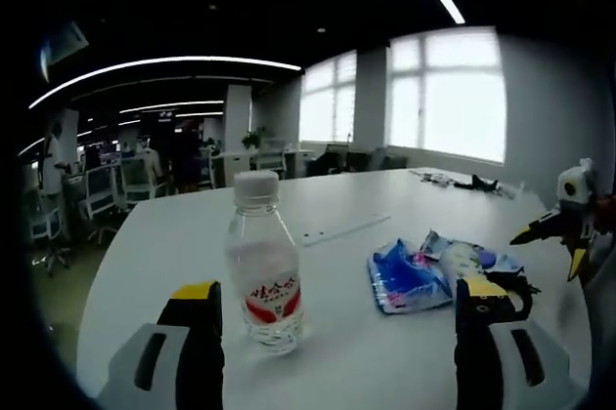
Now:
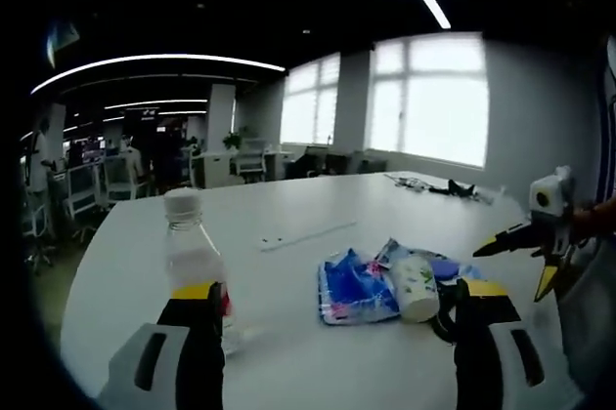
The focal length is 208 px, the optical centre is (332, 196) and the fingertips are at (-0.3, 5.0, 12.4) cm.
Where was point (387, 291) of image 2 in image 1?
[437, 279]
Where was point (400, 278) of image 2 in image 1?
[451, 265]
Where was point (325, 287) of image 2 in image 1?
[377, 278]
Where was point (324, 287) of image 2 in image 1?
[376, 278]
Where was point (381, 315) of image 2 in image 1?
[437, 302]
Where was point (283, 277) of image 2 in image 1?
[332, 270]
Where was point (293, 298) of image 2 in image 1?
[347, 289]
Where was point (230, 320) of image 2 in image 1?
[298, 314]
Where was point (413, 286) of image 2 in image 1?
[465, 271]
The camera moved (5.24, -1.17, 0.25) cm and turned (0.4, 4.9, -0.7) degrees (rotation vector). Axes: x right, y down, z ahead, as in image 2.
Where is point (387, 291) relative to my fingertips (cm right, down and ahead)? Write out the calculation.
In image 1: (437, 279)
Lens distortion: too large to triangulate
Estimated depth: about 28.9 cm
Right of the camera: about 8.5 cm
Down from the camera: about 14.7 cm
From the fingertips = (right, down, depth) - fingertips = (8.5, 14.7, 28.9) - (-0.3, 5.0, 12.4) = (8.8, 9.7, 16.5) cm
Between the fingers? no
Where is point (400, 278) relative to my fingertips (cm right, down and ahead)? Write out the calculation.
In image 1: (451, 265)
Lens distortion: too large to triangulate
Estimated depth: about 25.5 cm
Right of the camera: about 9.2 cm
Down from the camera: about 11.1 cm
From the fingertips = (right, down, depth) - fingertips = (9.2, 11.1, 25.5) - (-0.3, 5.0, 12.4) = (9.5, 6.1, 13.1) cm
Between the fingers? no
